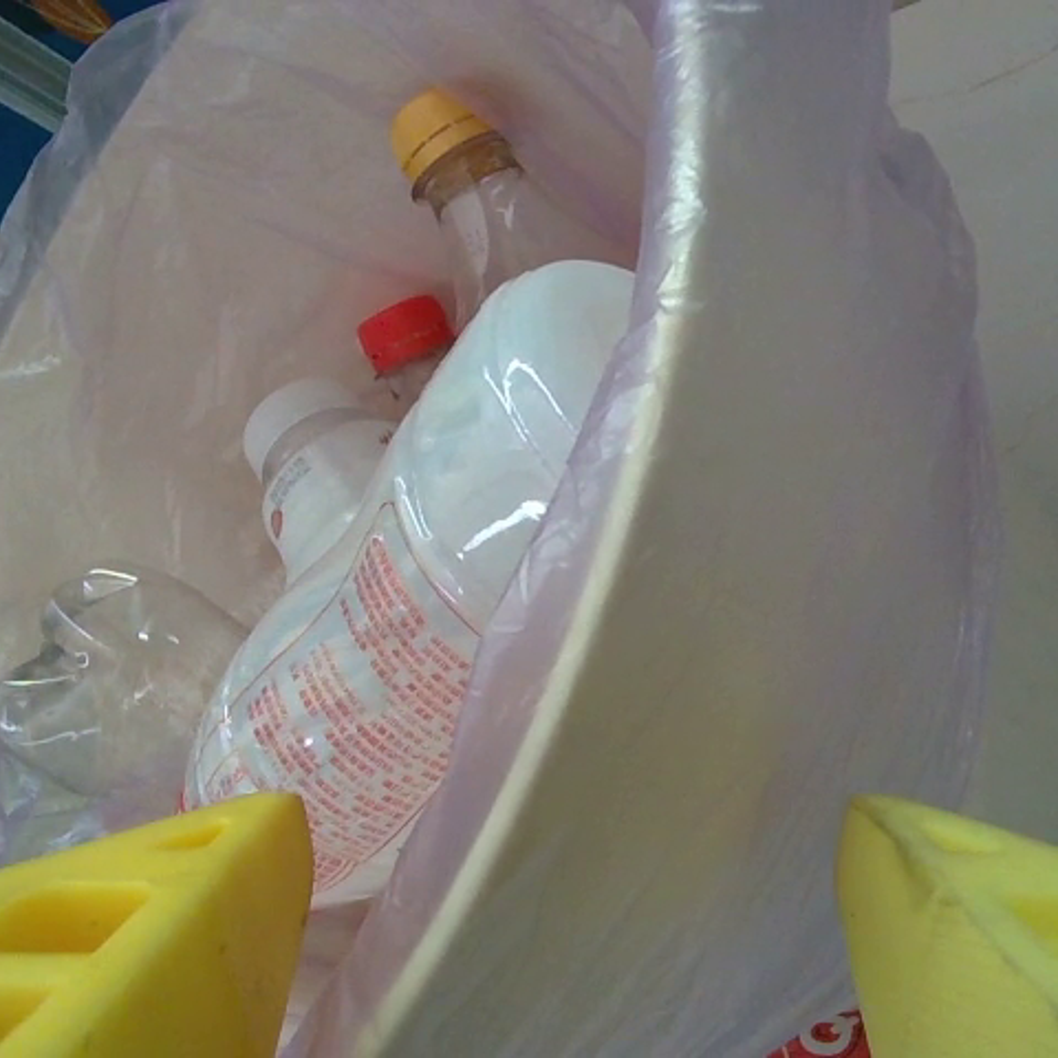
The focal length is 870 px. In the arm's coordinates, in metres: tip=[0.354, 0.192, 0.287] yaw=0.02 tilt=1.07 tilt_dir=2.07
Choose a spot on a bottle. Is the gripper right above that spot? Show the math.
Bottle: pixel (336, 706)
Where the gripper would land: (576, 838)
Offset right in the picture ~ -0.037 m
Offset up in the picture ~ 0.019 m
Picture right, in the arm's axes = (cos(yaw), sin(yaw)) = (cos(0.02), sin(0.02)) = (1.000, 0.020)
Picture up, in the arm's axes = (-sin(yaw), cos(yaw)) = (-0.020, 1.000)
Move = offset right * picture right + offset up * picture up = -0.037 * (1.000, 0.020) + 0.019 * (-0.020, 1.000) = (-0.037, 0.018) m
Goal = tip + move = (0.354, 0.192) + (-0.037, 0.018) = (0.317, 0.210) m
Length of the move = sqrt((-0.037)**2 + 0.018**2) = 0.041 m
Lined up (within 0.02 m)? 0.041 >= 0.02, so no
